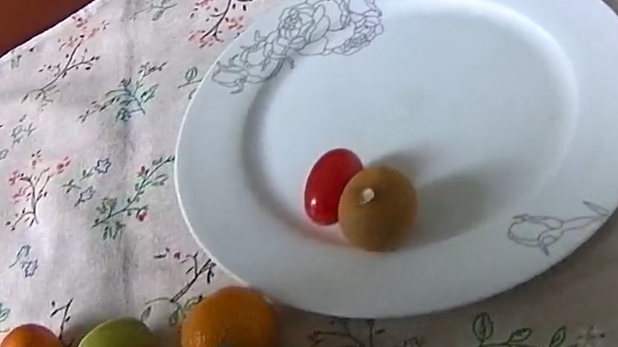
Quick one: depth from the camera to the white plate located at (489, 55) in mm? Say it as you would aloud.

Two hundred sixty-two millimetres

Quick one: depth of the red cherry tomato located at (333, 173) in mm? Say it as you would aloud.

Two hundred thirty millimetres

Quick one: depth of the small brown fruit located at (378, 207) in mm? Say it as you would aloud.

Two hundred six millimetres

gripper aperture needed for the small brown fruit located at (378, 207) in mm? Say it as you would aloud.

Twenty-seven millimetres

